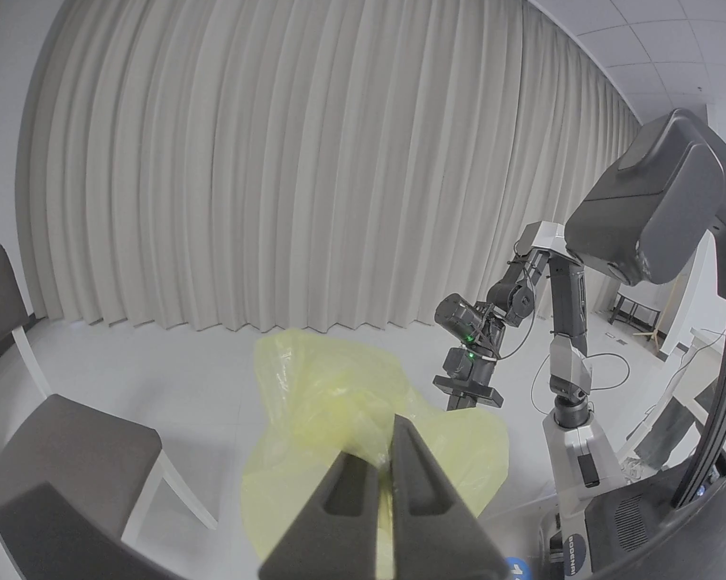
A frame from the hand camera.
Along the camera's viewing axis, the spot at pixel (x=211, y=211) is 1210 mm out.
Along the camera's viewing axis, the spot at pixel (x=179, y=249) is 1189 mm out.
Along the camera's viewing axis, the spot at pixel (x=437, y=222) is 1458 mm out.
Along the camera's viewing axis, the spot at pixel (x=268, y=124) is 1062 mm out.
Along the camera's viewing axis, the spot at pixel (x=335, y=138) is 1172 mm out.
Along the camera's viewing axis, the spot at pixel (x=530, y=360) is 1397 mm out.
